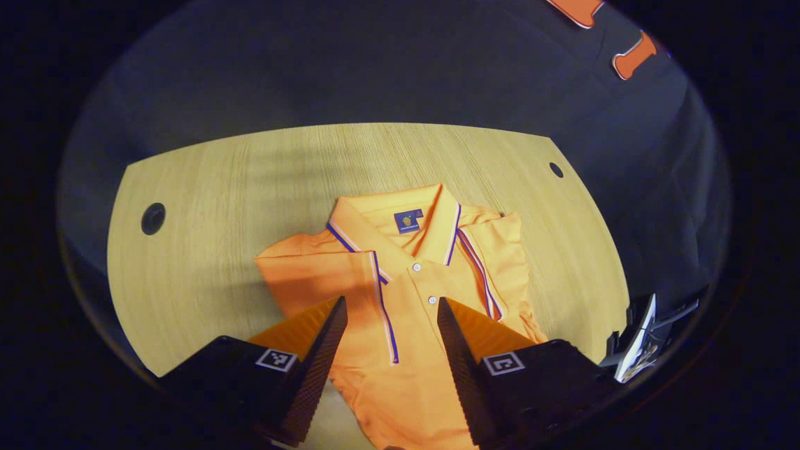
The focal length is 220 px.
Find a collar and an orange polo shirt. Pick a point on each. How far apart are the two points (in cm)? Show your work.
Collar: at (355, 232), depth ≈ 25.2 cm
Orange polo shirt: at (411, 248), depth ≈ 26.1 cm
Difference across the image ≈ 6.9 cm
Depth difference = 26.1 − 25.2 = 0.9 cm
Total distance = √(difference across the image² + depth difference²) = √(6.9² + 0.9²) = 7.0 cm
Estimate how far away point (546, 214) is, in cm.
34.5
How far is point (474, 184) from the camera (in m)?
0.334
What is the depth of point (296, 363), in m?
0.062
